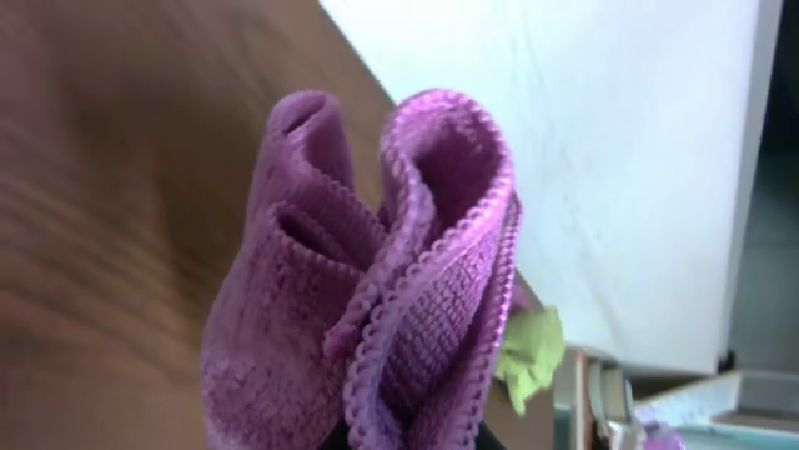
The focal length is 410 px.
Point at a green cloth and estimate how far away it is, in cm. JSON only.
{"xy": [533, 343], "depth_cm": 61.3}
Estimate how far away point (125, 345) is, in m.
0.223
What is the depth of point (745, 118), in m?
0.483
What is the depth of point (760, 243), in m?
0.804
